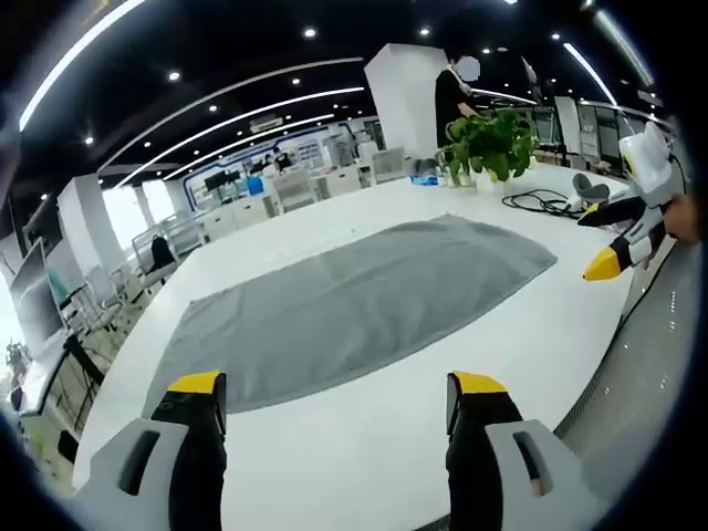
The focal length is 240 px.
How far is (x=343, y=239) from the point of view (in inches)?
23.52

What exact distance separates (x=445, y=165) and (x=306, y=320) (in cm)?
78.4

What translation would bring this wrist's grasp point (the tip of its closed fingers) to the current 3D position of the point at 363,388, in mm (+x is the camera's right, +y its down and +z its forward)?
(20, 72, 96)

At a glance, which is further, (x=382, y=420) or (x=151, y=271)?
(x=151, y=271)

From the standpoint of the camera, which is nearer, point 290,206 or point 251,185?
point 290,206

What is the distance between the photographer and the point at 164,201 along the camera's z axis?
16.332ft

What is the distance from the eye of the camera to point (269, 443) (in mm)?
177

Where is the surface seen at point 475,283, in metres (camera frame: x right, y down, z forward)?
(0.193, 0.020, 0.315)

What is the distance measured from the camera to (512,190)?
66.3 centimetres

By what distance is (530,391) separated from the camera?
0.493 ft

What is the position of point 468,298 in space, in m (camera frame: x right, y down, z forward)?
(0.170, 0.039, 0.295)

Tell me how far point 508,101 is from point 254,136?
689.9 cm

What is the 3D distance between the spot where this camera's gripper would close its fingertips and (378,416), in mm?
111

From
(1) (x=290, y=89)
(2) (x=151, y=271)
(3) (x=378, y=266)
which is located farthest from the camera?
(1) (x=290, y=89)

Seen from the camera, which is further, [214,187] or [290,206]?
[214,187]

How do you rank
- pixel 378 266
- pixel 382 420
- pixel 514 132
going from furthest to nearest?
pixel 514 132 > pixel 378 266 > pixel 382 420

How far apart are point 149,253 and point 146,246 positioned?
0.119 m

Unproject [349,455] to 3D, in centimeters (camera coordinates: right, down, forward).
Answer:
(0.2, 16.1, 15.8)

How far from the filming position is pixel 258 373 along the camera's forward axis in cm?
26.7

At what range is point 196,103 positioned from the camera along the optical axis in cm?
247.8

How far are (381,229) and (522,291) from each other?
0.394 metres

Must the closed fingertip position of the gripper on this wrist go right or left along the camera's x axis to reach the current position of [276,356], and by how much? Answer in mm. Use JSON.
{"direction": "left", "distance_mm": 92}

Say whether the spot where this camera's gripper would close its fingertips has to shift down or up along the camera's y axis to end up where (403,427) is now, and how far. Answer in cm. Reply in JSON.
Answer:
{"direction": "down", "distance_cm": 9.0}

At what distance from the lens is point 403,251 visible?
0.463 meters

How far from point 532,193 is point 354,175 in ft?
7.912

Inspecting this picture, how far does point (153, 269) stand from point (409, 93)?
4.109 m

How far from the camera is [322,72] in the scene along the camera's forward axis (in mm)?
3349
